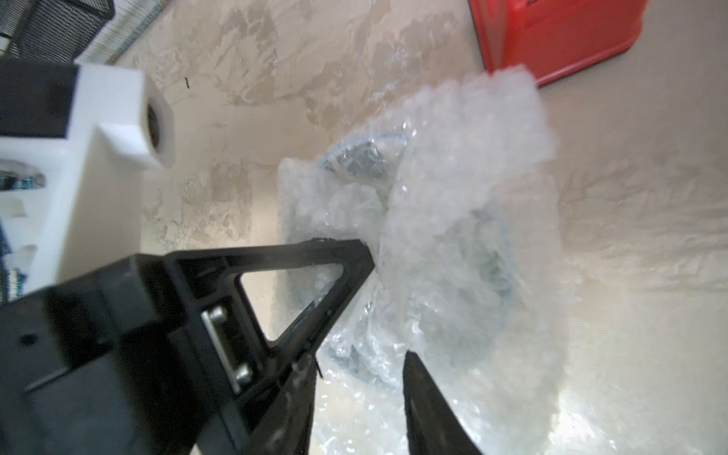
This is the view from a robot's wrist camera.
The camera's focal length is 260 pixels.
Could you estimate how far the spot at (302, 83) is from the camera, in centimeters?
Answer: 22.9 cm.
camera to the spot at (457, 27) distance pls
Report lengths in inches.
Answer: 6.4 in.
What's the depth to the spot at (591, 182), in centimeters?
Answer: 13.4 cm.
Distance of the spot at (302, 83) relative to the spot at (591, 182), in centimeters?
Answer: 22.1 cm.
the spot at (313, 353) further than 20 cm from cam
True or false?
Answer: False.
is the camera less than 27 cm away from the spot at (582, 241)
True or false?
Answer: True.
